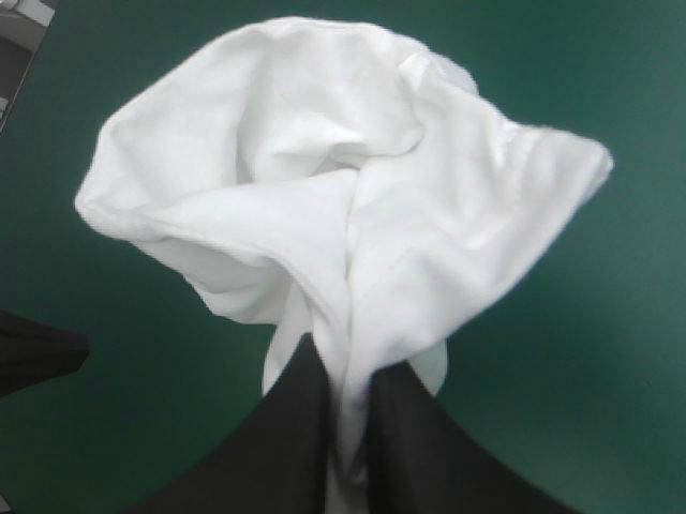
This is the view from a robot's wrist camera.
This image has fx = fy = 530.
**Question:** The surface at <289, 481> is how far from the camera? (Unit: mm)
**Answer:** 65

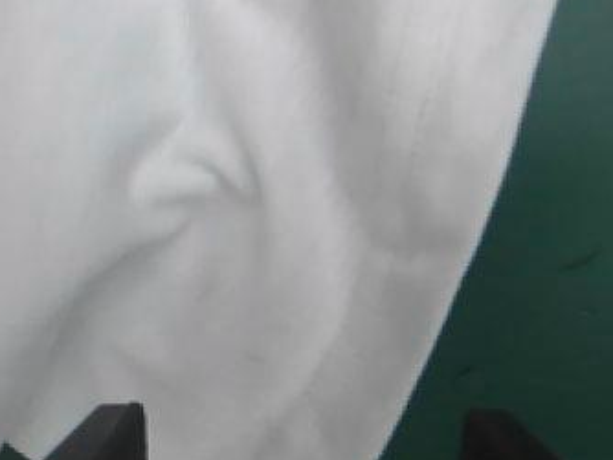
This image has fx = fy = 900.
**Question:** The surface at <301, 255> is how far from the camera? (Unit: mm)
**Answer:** 173

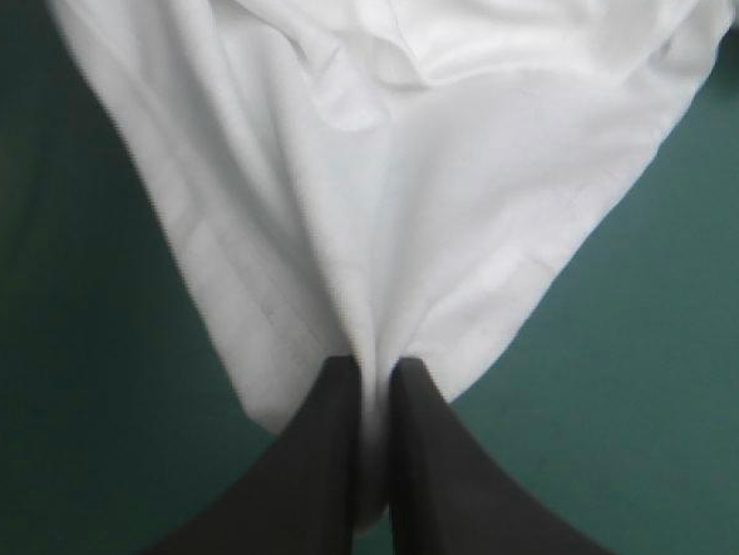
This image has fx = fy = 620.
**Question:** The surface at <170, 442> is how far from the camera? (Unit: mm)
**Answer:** 303

